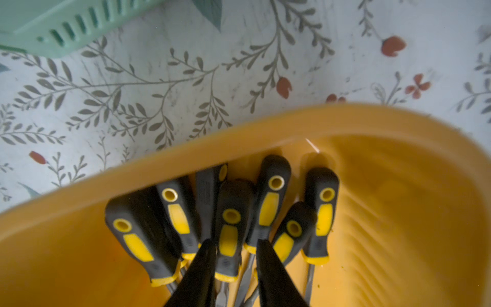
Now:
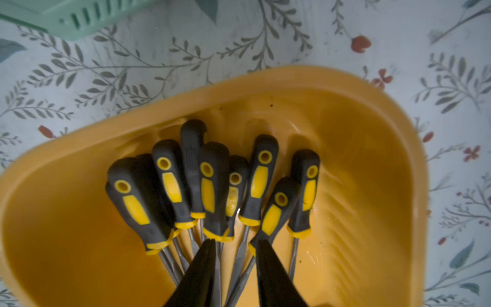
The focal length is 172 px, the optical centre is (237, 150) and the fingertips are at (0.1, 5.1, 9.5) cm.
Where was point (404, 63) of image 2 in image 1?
[445, 65]
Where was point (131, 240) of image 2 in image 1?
[134, 270]
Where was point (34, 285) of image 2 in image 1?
out of view
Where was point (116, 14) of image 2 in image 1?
[105, 26]
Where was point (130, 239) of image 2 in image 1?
[133, 269]
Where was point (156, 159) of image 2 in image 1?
[160, 189]
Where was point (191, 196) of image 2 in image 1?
[200, 226]
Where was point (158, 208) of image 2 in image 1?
[163, 240]
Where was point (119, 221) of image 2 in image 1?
[121, 253]
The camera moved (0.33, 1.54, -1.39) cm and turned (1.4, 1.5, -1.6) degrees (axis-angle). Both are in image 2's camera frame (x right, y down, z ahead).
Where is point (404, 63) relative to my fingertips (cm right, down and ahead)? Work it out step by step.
Same point in image 1: (445, 65)
Lens distortion: small
Without the rotation = (445, 65) rotated by (-1.4, -1.5, 1.6) degrees = (434, 78)
Parallax in x = 434 - 404 = 30 px
Pixels from centre = 434 - 237 = 197 px
Depth = (focal length * move right - pixels from centre * move ahead) / parallax = (172 * 0.33 - 197 * (-1.39)) / 30 = (56.76 - (-273.83)) / 30 = 330.59 / 30 = 11.0 cm
Right of the camera ≈ 10.7 cm
Down from the camera ≈ -5.2 cm
From the fingertips = (right, down, depth) - fingertips = (10.7, -5.2, 11.0) - (0.1, 5.1, 9.5) = (10.6, -10.3, 1.5) cm
Would closing now pinch that exact spot? no
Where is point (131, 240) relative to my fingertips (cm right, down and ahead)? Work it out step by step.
Same point in image 1: (134, 270)
Lens distortion: small
Without the rotation = (134, 270) rotated by (-1.4, -1.5, 1.6) degrees = (122, 275)
Parallax in y = 275 - 240 = 35 px
Pixels from centre = 275 - 150 = 125 px
Depth = (focal length * move down - pixels from centre * move ahead) / parallax = (172 * 1.54 - 125 * (-1.39)) / 35 = (264.88 - (-173.75)) / 35 = 438.63 / 35 = 12.5 cm
Right of the camera ≈ -7.7 cm
Down from the camera ≈ 6.1 cm
From the fingertips = (right, down, depth) - fingertips = (-7.7, 6.1, 12.5) - (0.1, 5.1, 9.5) = (-7.8, 1.0, 3.0) cm
Would closing now pinch that exact spot? no
